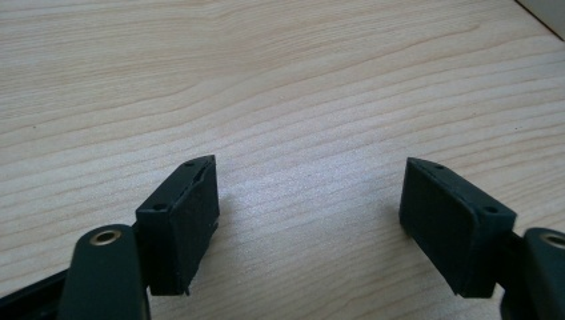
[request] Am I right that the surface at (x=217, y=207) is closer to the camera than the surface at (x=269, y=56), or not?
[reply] yes
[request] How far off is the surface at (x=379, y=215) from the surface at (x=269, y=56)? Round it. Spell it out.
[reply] nine centimetres
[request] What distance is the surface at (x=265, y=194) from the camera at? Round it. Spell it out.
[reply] eleven centimetres
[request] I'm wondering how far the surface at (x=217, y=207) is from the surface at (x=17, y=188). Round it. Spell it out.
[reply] eight centimetres
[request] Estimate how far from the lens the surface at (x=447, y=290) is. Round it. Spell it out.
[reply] ten centimetres
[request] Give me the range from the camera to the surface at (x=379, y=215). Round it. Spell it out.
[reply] eleven centimetres
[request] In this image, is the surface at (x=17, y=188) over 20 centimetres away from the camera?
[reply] no
